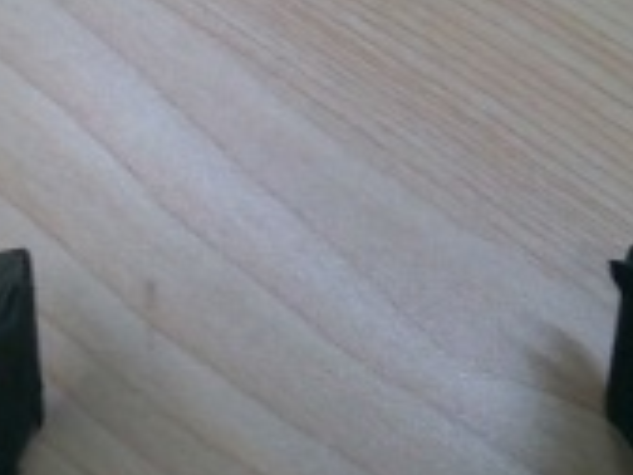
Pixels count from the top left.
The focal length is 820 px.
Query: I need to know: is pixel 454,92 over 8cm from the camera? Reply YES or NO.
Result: YES
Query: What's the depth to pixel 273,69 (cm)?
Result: about 13cm
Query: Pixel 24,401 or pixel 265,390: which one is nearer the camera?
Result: pixel 24,401
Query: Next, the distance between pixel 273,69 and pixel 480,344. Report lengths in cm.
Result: about 5cm
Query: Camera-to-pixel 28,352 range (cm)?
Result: about 8cm
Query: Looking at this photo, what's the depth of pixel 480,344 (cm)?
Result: about 11cm
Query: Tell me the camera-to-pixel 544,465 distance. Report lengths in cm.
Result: about 10cm
